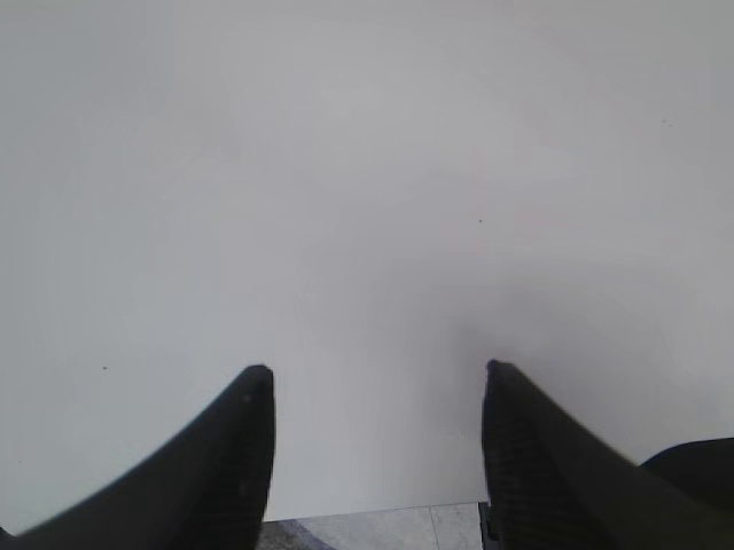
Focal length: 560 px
Prompt: Report the depth value at the spot at (481, 465). A rough figure will do. Answer in a sentence.
Response: It's roughly 331 mm from the lens.

Prompt: Along the viewing direction, how far away is the spot at (549, 76)? A rough figure will do. Tell me briefly.
Response: 296 mm, roughly.

Prompt: Work out which of the spot at (457, 93) and the spot at (239, 444) is closer to the camera. Tell me briefly.
Response: Should be the spot at (239, 444).

Prompt: Distance, the spot at (457, 93) to the spot at (239, 444)? A rough figure will do. Answer in a sentence.
Response: My estimate is 252 mm.

Prompt: The spot at (150, 313) closer than 750 mm to the lens? (Y/N)
Response: Y

Prompt: Does the spot at (227, 323) fall at a range of less than 700 mm from the camera? (Y/N)
Response: Y

Prompt: Where along the depth axis is the spot at (244, 312), counting from the camera? A rough figure will do. Answer in a sentence.
Response: That's 338 mm.

